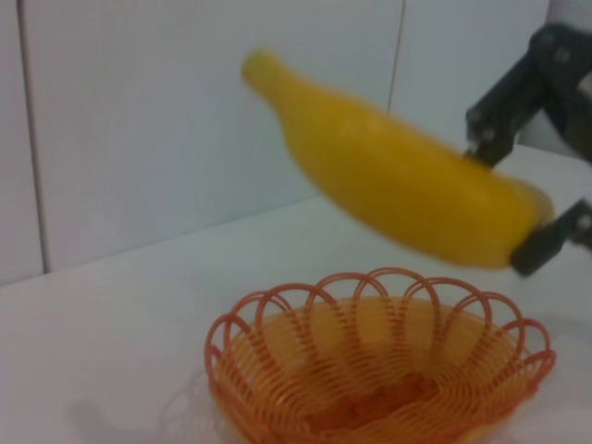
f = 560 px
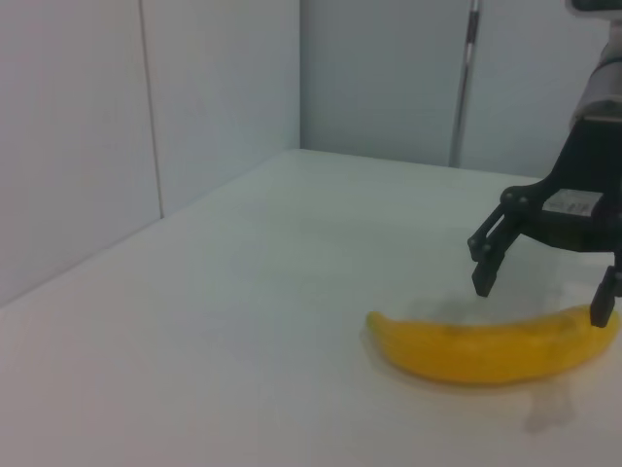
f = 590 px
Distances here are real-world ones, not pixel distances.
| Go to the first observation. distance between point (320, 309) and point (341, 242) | 17.5 cm |
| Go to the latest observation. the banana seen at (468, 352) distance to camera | 38.5 cm |
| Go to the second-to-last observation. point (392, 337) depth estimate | 32.7 cm |
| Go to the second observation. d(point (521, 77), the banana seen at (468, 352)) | 57.0 cm |
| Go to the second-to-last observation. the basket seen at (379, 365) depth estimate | 31.2 cm |
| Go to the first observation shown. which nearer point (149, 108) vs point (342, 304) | point (342, 304) |
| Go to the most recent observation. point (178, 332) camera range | 44.4 cm |
